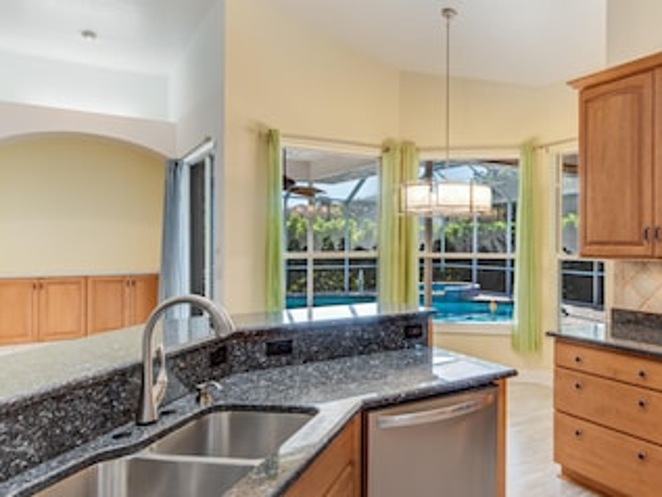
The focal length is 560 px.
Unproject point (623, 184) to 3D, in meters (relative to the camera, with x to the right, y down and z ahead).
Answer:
(1.61, -0.35, 2.83)

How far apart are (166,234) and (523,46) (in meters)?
4.07

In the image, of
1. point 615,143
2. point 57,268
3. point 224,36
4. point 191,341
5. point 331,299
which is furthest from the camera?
point 57,268

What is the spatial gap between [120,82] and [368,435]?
254 inches

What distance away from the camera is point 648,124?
8.79 ft

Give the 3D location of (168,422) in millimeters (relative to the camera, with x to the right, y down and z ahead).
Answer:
(-433, 491, 1731)

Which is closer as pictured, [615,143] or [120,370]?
[120,370]

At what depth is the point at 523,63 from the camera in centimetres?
465

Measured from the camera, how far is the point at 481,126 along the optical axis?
534 centimetres

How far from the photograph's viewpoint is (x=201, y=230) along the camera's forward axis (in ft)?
19.2

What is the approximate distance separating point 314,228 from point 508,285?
1.99 meters

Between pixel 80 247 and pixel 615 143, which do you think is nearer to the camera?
pixel 615 143

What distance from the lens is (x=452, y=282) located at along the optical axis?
5641 mm

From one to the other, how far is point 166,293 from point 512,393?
146 inches

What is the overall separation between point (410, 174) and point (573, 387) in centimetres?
291

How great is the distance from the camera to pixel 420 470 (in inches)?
78.4

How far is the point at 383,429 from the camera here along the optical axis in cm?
191

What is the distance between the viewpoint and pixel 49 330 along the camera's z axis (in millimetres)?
7084

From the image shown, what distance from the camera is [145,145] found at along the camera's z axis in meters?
6.66

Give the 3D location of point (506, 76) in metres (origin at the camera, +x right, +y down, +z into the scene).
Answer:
(1.66, -1.62, 5.02)

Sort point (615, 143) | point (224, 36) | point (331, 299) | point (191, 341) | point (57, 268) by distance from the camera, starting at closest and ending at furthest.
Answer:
point (191, 341) → point (615, 143) → point (224, 36) → point (331, 299) → point (57, 268)

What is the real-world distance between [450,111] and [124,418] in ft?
14.7

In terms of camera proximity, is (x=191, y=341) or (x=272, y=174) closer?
(x=191, y=341)
